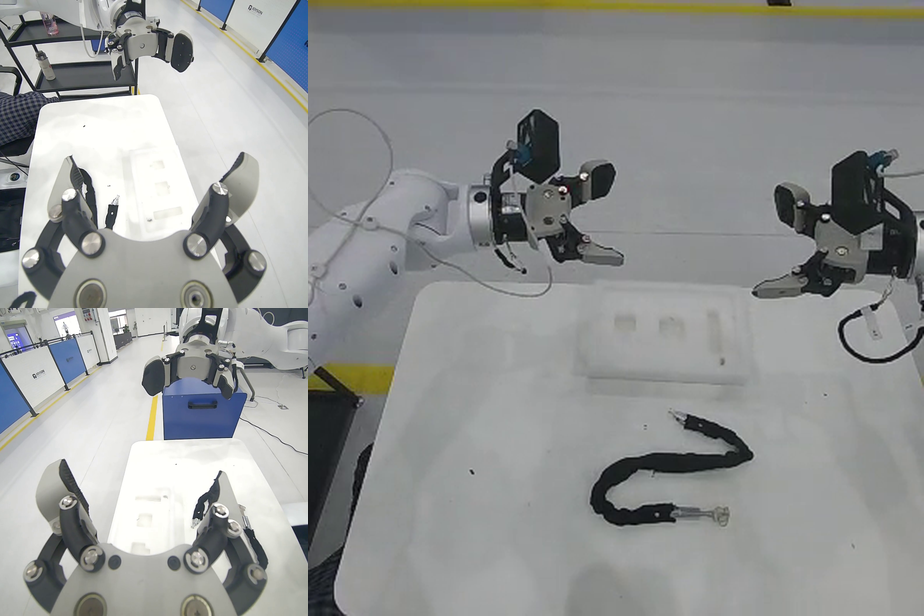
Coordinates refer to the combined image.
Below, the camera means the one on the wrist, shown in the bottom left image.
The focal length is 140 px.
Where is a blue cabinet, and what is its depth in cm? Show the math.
Pixel: (200, 415)
Edges: (162, 409), (243, 407)
Size in pixels = sqrt((243 - 162)**2 + (409 - 407)**2) = 81 px
Physical size ~ 40.5 cm
Depth = focal length * physical size / size in pixels = 140 * 40.5 / 81 = 70.0 cm
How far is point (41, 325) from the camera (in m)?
3.997
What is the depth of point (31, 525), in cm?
117.5
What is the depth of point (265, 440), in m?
1.544
